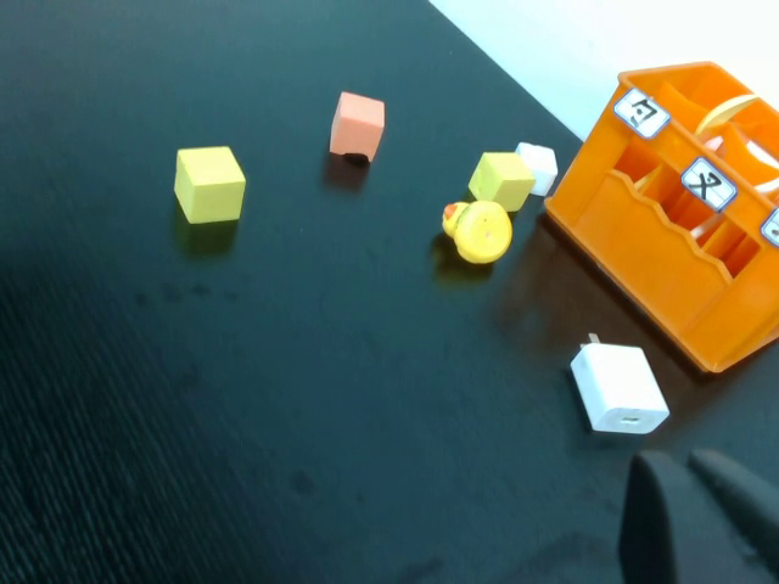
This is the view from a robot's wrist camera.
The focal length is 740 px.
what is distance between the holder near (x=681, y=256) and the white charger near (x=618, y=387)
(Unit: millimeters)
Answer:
130mm
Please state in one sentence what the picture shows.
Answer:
The picture shows small coloured blocks, a yellow toy and a white charger on a dark surface beside an orange compartmented container.
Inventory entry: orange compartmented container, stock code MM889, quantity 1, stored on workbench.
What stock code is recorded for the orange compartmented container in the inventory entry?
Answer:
The recorded stock code is MM889.
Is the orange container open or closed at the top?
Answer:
Open at the top
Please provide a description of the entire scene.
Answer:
Several small objects are spread across a dark surface, including yellow, pinkish-orange and white blocks, a small yellow toy, and a white charger. An orange container with compartments and white labels stands at the right. Dark, blurred gripper fingers are visible in the lower right corner.
